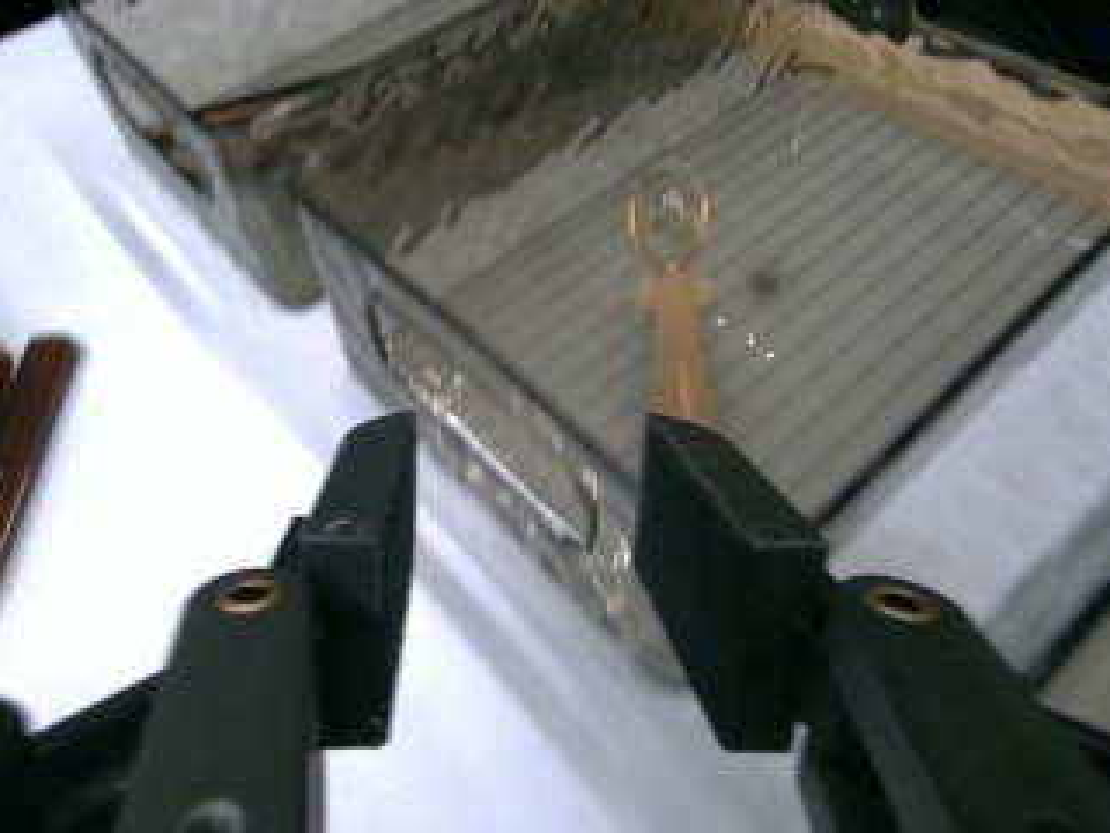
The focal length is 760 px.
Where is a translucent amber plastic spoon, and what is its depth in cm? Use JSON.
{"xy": [667, 199], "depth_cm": 29.1}
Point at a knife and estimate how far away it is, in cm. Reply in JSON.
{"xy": [1, 407], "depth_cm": 25.2}
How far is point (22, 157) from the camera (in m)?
0.352
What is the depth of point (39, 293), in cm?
29.6
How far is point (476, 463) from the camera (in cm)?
20.4
